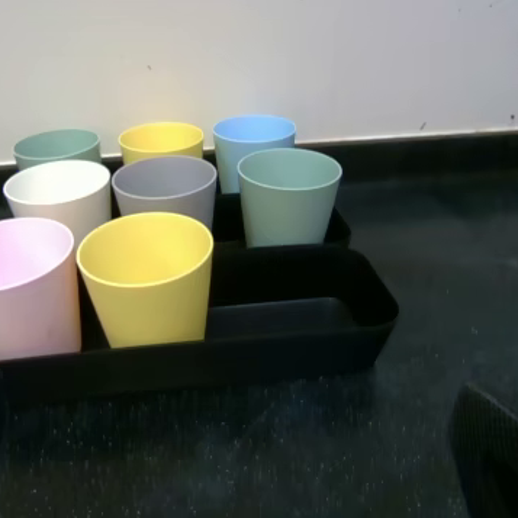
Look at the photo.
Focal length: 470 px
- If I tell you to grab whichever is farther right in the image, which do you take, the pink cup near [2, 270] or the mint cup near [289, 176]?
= the mint cup
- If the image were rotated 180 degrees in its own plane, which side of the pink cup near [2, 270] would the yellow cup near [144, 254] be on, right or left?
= left
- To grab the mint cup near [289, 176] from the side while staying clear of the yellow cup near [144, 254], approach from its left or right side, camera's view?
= right
